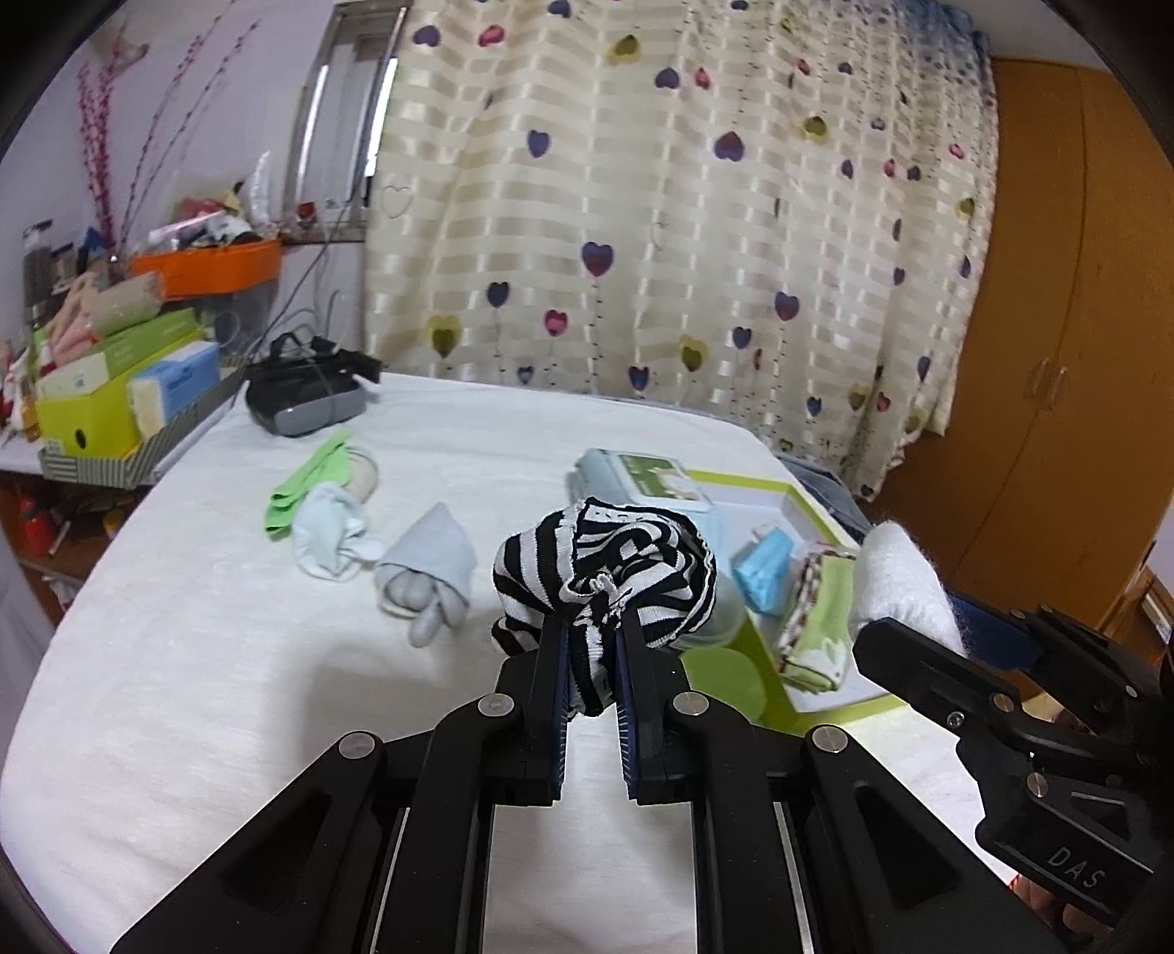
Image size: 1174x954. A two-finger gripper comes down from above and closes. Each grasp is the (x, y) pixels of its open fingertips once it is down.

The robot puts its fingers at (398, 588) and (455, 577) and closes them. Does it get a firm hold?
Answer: No

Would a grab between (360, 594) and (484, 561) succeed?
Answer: Yes

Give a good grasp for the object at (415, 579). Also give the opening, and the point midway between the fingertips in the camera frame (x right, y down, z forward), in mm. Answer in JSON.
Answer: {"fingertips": [[360, 583], [492, 578]], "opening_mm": 88, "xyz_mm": [-103, 53, 277]}

